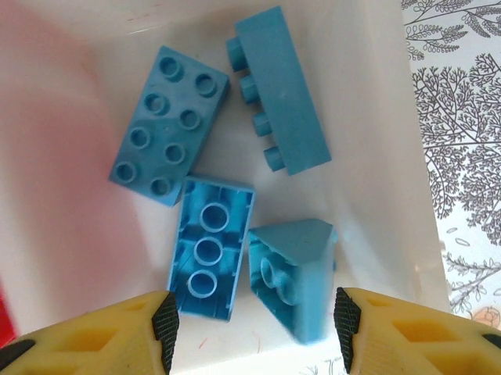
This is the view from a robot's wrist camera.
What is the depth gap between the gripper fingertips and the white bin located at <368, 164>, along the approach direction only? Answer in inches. 3.2
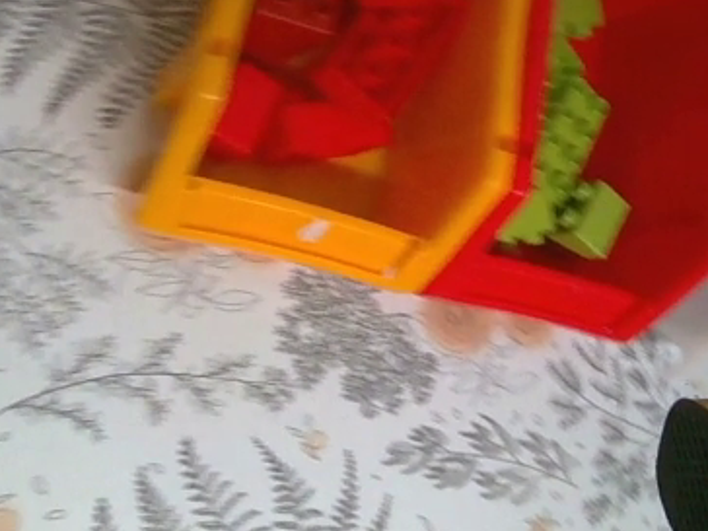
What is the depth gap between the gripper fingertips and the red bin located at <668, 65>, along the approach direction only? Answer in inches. 10.9
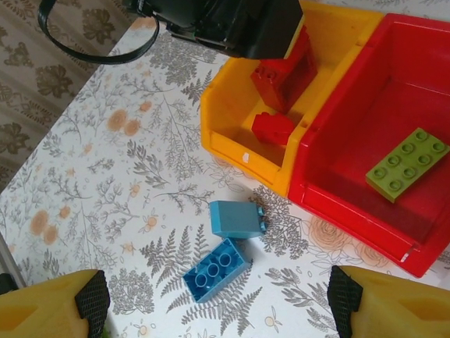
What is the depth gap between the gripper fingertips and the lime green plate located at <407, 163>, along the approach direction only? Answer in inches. 6.6
